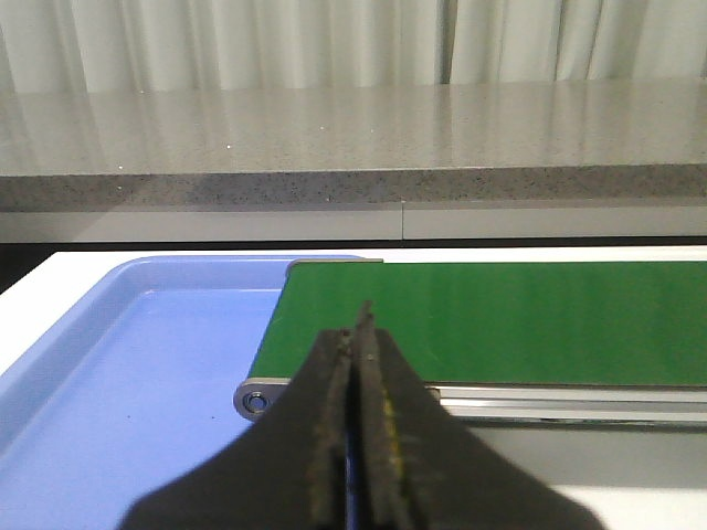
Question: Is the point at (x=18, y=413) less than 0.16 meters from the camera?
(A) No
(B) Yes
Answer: A

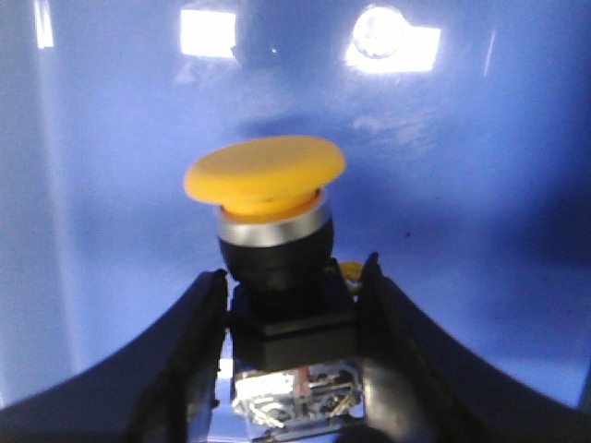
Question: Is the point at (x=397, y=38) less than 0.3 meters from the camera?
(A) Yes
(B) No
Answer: A

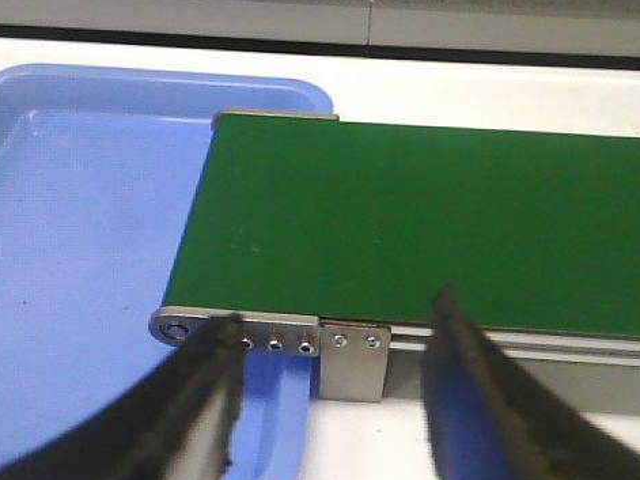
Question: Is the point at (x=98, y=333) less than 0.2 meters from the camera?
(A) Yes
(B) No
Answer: B

